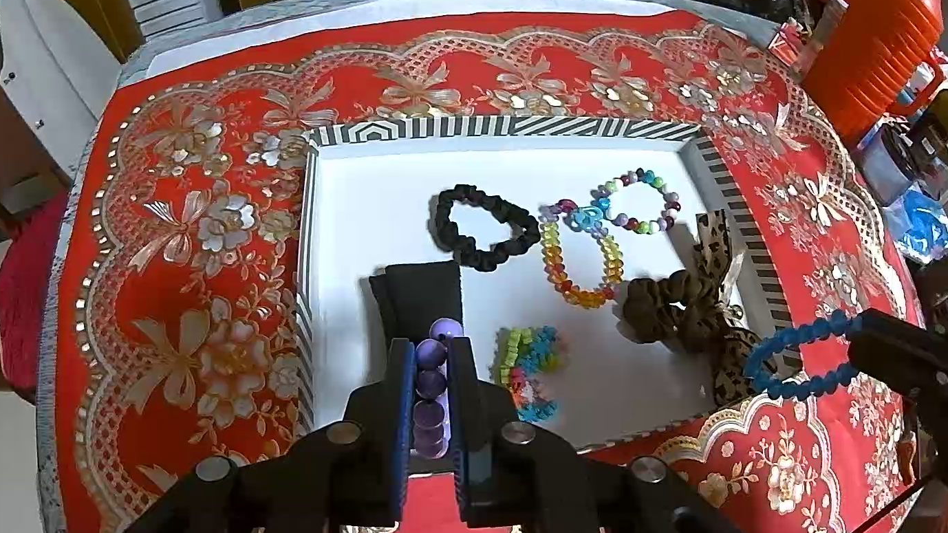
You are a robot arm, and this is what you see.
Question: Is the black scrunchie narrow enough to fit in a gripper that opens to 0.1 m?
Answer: yes

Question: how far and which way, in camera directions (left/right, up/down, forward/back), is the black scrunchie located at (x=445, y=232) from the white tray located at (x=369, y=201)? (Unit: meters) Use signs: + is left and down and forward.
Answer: (-0.054, 0.023, -0.022)

